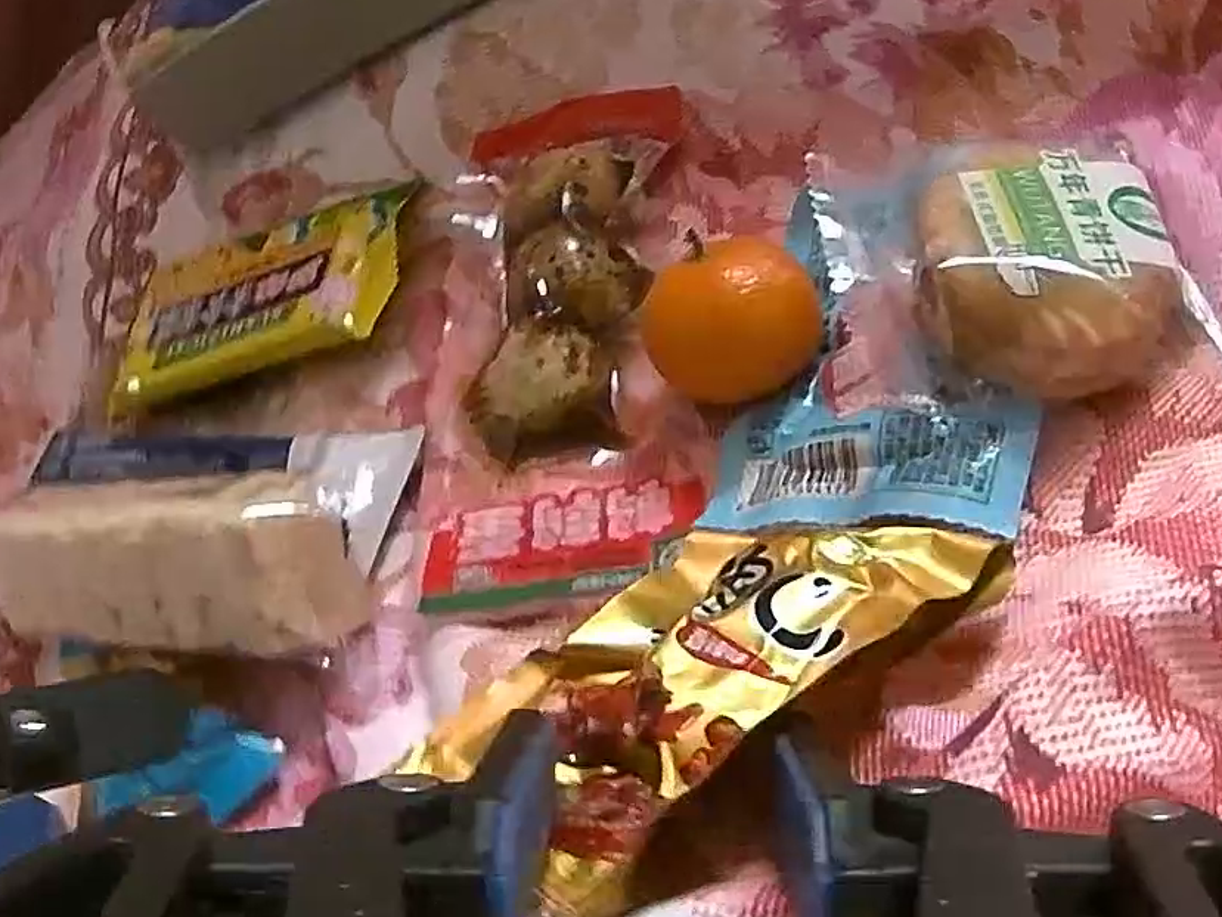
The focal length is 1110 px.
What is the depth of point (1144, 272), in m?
0.179
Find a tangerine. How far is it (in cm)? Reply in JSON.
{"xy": [734, 319], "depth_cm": 21.9}
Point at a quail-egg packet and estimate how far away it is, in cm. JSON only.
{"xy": [568, 285], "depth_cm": 25.2}
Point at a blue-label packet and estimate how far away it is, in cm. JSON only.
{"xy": [871, 462], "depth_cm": 19.9}
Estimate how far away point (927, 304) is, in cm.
19.0
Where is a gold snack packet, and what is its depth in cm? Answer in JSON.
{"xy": [768, 625], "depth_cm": 14.6}
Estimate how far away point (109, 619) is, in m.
0.244
